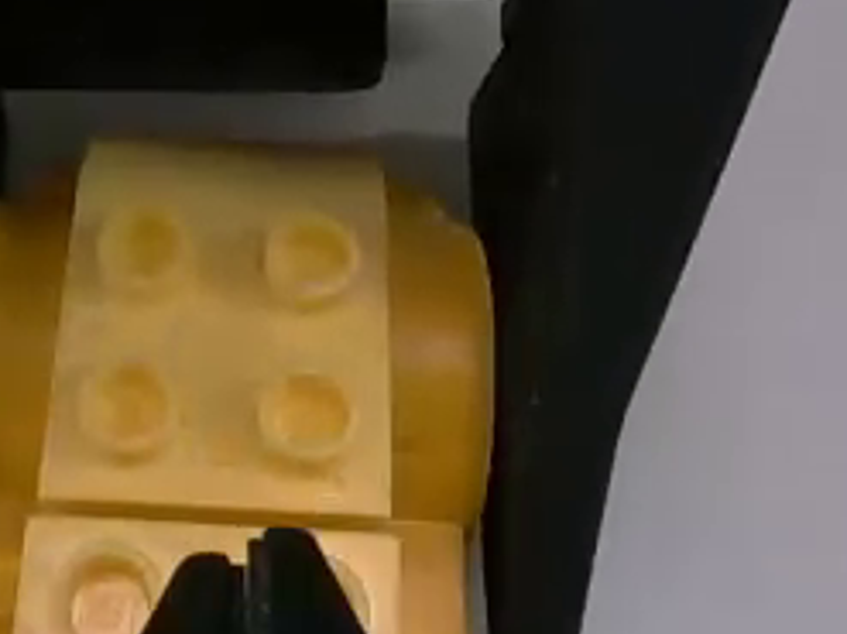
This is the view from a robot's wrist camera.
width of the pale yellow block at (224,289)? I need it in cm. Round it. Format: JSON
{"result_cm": 3}
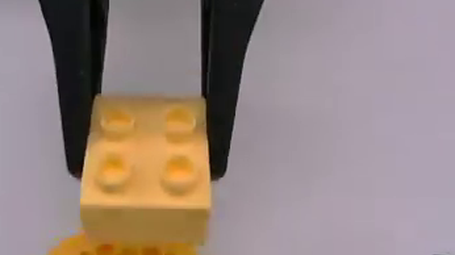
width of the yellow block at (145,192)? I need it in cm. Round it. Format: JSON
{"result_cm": 3}
